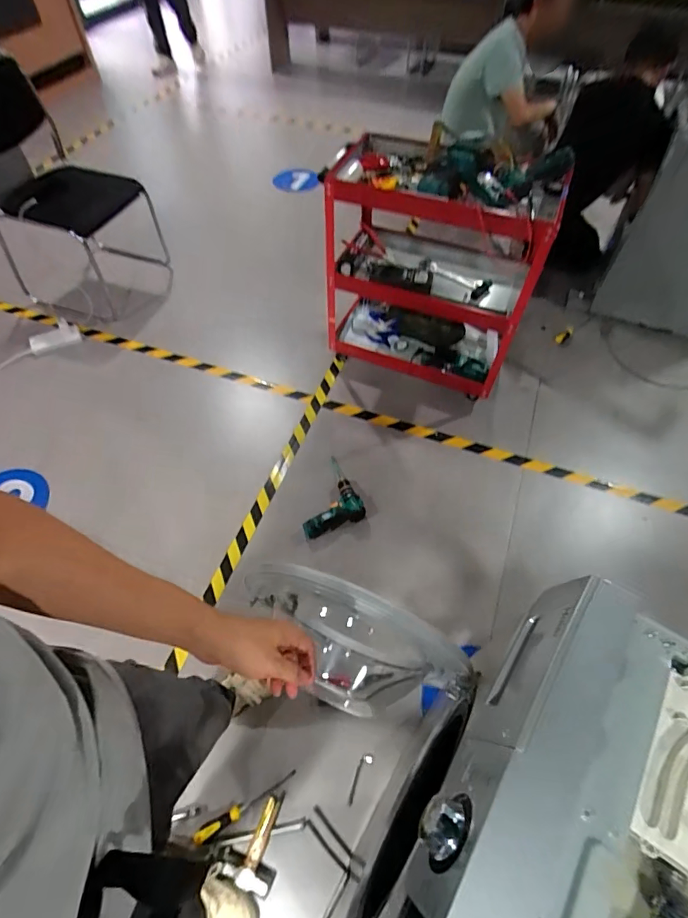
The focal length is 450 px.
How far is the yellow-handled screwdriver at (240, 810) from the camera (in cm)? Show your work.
Edge pixels: (194, 844), (294, 769)
Real span across the view ≈ 28.7 cm
Span in pixels = √((294 - 194)² + (844 - 769)²) = 125 px
Depth = focal length · real span / span in pixels = 450 · 28.7 / 125 = 103.3 cm
